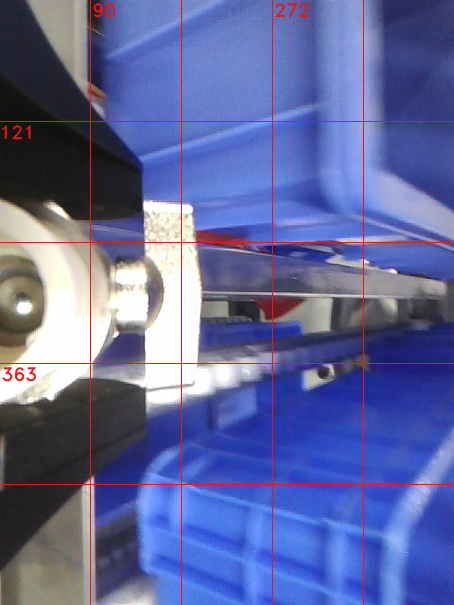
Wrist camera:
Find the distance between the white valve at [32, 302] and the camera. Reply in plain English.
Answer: Roughly 9.5 cm.
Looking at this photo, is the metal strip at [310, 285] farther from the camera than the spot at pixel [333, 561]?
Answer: yes
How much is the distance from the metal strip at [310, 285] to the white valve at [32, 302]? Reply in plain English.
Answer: Looks like 38.2 cm.
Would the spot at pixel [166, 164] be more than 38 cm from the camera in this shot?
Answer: no
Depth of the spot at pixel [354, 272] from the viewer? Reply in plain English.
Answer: 55.3 cm.
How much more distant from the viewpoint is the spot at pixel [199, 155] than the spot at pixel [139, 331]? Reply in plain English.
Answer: Roughly 13.2 cm.
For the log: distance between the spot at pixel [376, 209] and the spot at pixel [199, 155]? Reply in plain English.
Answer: approx 9.6 cm
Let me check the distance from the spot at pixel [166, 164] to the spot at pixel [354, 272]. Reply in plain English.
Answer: Roughly 35.0 cm in a straight line.
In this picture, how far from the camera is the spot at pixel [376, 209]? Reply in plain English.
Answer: Approximately 19.5 cm.
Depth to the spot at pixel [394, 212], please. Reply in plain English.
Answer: Maybe 20.9 cm.
